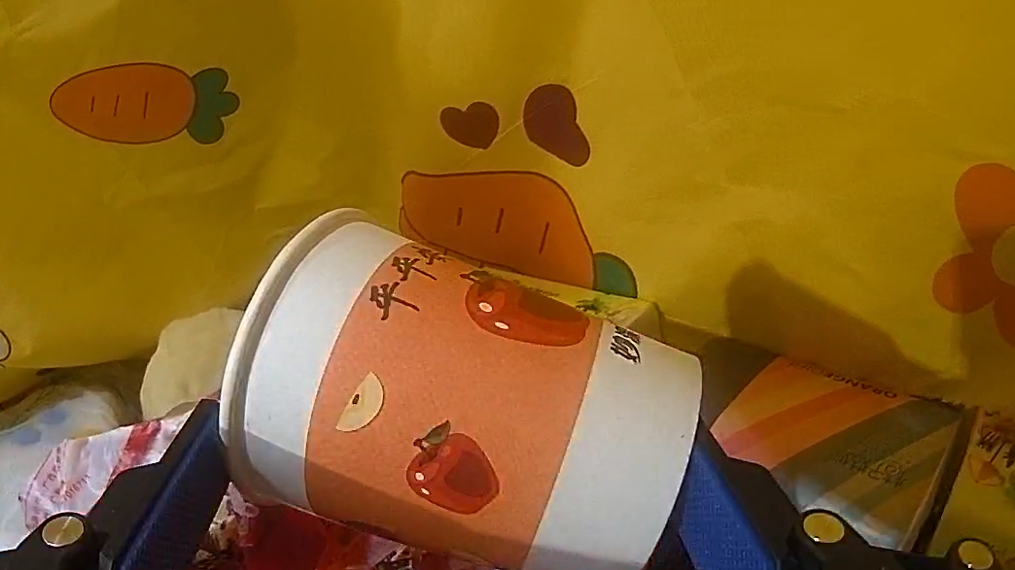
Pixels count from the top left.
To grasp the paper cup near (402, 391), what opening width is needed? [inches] 2.1
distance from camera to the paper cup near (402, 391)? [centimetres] 9.8
